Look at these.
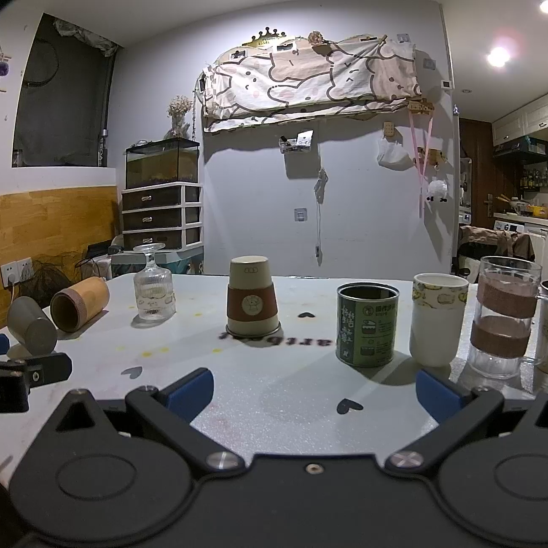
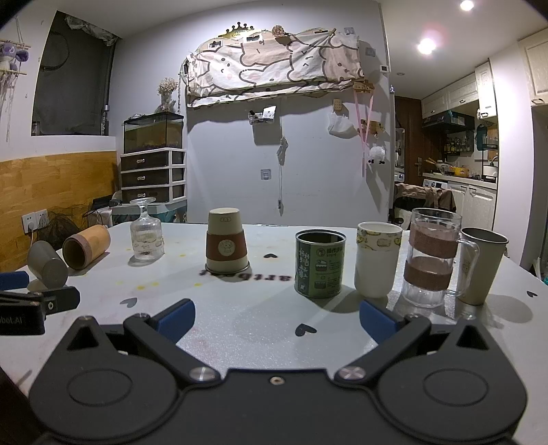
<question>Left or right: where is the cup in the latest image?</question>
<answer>Right.</answer>
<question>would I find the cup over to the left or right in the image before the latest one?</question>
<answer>Right.</answer>
